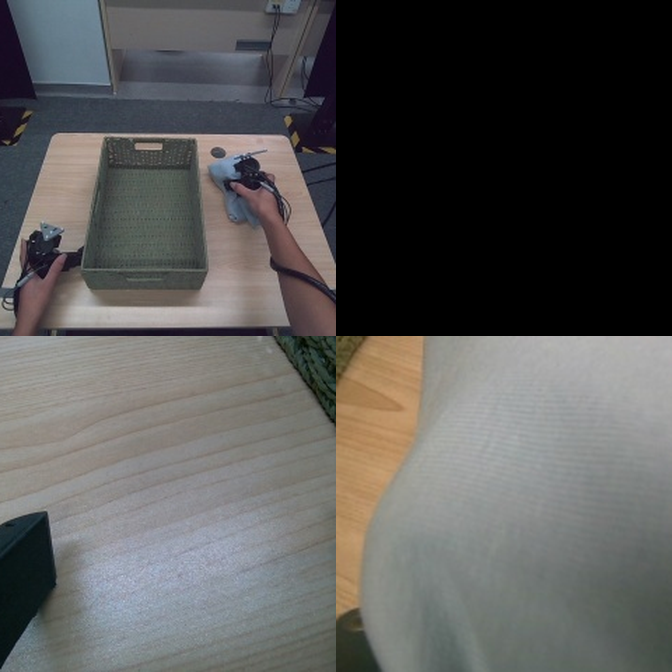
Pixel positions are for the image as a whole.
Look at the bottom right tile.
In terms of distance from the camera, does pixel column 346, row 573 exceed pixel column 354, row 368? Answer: No.
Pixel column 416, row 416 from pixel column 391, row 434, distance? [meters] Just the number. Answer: 0.011
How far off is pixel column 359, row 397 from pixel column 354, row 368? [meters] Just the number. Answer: 0.014
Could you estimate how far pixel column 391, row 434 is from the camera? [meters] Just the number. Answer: 0.158
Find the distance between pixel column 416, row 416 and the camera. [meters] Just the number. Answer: 0.160
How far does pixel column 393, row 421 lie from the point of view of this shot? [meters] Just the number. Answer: 0.160
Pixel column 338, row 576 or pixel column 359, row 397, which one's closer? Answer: pixel column 338, row 576
